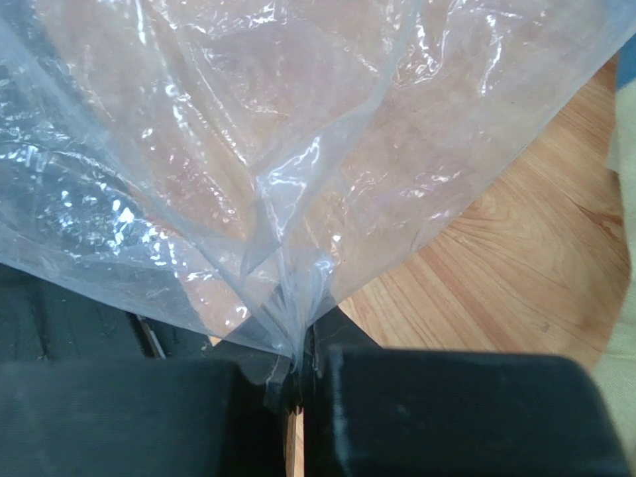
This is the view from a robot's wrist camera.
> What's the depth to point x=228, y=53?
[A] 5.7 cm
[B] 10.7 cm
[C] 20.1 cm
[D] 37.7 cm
C
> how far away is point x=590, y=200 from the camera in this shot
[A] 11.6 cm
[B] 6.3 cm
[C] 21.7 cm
C
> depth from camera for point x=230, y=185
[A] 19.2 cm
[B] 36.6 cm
A
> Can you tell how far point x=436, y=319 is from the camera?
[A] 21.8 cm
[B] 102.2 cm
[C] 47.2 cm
A
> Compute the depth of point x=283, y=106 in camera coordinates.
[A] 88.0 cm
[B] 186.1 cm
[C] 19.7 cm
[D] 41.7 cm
C
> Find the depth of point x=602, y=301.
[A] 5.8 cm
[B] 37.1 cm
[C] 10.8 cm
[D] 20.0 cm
D
